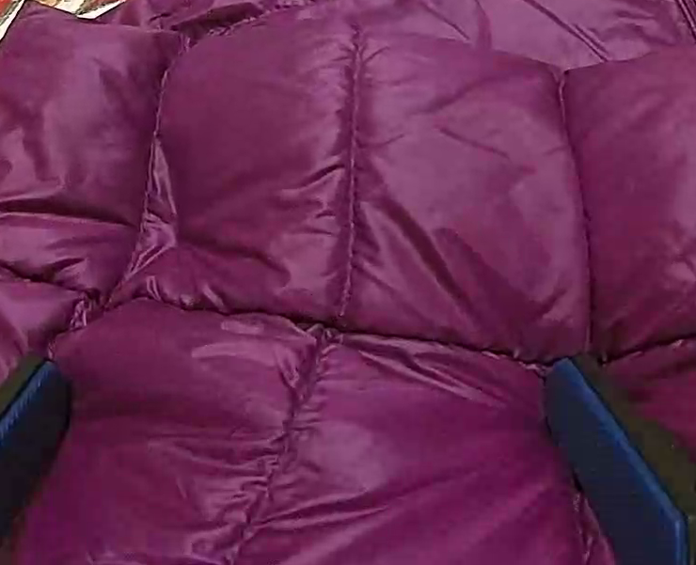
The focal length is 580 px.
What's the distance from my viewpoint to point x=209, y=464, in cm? 9.5 cm.
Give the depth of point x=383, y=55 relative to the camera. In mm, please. 139 mm.
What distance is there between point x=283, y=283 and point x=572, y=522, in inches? 2.8 in.
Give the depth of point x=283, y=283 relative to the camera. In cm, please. 11.6 cm.
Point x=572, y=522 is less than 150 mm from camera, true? Yes.
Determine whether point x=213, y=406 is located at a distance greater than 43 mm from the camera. Yes.
